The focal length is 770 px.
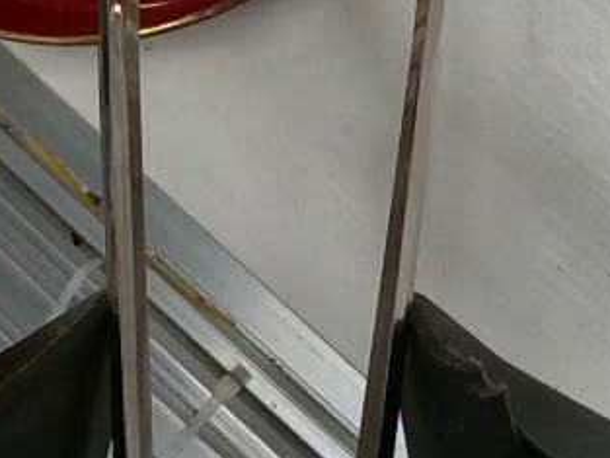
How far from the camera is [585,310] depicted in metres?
0.228

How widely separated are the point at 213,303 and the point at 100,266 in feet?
0.159

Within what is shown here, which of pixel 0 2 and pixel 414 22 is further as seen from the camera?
pixel 0 2

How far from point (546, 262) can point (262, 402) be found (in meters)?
0.114

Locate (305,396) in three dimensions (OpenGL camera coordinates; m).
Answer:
(0.000, -0.060, -0.272)

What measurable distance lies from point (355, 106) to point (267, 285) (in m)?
0.068

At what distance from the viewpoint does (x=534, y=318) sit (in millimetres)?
234

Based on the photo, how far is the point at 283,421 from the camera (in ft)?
0.910

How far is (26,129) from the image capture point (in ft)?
0.958

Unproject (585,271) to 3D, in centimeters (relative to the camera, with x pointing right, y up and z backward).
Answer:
(8.3, -1.3, -22.6)

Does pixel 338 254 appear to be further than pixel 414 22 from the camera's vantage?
Yes

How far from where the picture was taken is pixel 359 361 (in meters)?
0.255

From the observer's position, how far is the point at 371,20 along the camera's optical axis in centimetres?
23.1

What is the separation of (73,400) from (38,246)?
0.196m

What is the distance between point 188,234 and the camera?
0.900 feet

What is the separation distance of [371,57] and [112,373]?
0.135 m

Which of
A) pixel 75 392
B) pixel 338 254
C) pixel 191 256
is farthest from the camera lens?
pixel 191 256

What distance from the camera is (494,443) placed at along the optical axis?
0.267 feet

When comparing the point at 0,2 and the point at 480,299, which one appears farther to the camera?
the point at 0,2

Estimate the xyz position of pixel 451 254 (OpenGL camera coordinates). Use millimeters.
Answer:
(45, -8, -238)

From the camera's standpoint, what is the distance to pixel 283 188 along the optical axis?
0.252 m

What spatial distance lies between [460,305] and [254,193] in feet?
0.250

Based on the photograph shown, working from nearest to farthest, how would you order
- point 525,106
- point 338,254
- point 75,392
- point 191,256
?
point 75,392
point 525,106
point 338,254
point 191,256
